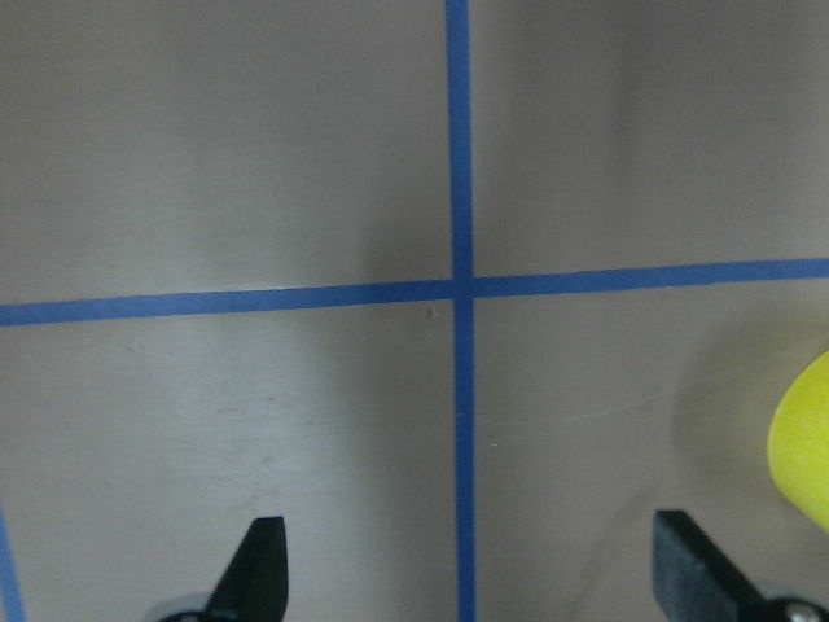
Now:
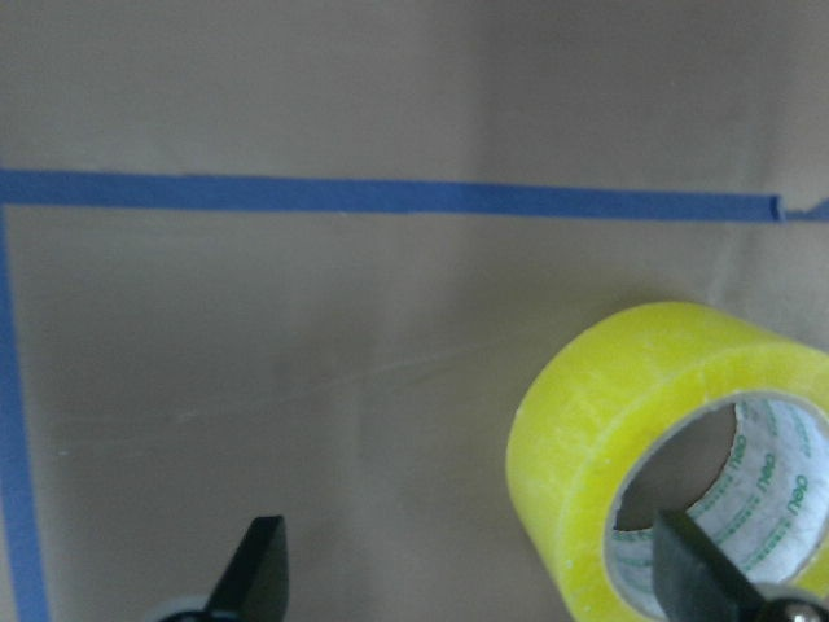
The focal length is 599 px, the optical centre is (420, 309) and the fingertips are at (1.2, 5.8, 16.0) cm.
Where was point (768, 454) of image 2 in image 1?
out of view
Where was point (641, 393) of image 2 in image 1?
out of view
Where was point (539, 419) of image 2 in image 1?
[801, 413]
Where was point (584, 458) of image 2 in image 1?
out of view
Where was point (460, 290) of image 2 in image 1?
[740, 331]
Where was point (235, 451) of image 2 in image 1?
[596, 440]
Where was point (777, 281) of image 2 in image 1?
out of view
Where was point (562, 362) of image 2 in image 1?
[811, 375]
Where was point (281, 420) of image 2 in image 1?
[624, 420]
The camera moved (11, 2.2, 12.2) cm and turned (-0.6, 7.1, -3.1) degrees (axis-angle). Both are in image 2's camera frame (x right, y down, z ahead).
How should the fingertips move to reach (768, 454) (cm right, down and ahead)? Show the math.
In image 1: out of view, so can't triangulate
Depth by eye ≈ 21.8 cm
Right of the camera = (x - centre x) * depth / focal length = (768 - 420) * 21.8 / 599 = 12.7 cm
Down from the camera = (y - centre y) * depth / focal length = (454 - 309) * 21.8 / 599 = 5.3 cm
Offset = (right, down, depth) - fingertips = (12.7, 5.3, 21.8) - (1.2, 5.8, 16.0) = (11.5, -0.5, 5.8) cm
Between the fingers? no
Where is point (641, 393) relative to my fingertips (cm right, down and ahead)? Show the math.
In image 1: out of view, so can't triangulate
Depth by eye ≈ 17.1 cm
Right of the camera = (x - centre x) * depth / focal length = (641 - 420) * 17.1 / 599 = 6.3 cm
Down from the camera = (y - centre y) * depth / focal length = (393 - 309) * 17.1 / 599 = 2.4 cm
Offset = (right, down, depth) - fingertips = (6.3, 2.4, 17.1) - (1.2, 5.8, 16.0) = (5.1, -3.4, 1.1) cm
Between the fingers? no
